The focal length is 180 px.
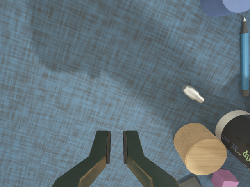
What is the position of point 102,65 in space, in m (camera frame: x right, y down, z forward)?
(-0.029, -0.036, 0.225)

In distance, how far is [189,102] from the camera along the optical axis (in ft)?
0.83

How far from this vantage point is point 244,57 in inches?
9.07

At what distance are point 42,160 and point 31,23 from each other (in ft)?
0.62

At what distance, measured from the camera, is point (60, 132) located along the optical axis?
24.9cm

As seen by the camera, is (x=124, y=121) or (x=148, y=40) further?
(x=124, y=121)

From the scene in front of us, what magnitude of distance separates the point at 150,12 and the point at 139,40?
0.112ft

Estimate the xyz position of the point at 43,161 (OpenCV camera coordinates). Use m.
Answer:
(-0.120, 0.102, 0.262)

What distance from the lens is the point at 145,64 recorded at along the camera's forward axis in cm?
22.9

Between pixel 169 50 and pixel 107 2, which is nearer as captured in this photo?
pixel 107 2

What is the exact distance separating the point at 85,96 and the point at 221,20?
198 mm

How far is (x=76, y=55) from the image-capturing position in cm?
21.8

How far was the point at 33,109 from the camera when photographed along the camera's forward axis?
0.23 m

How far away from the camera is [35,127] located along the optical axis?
243 mm

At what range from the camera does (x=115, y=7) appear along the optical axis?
0.21 m

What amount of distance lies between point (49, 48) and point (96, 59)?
0.189ft
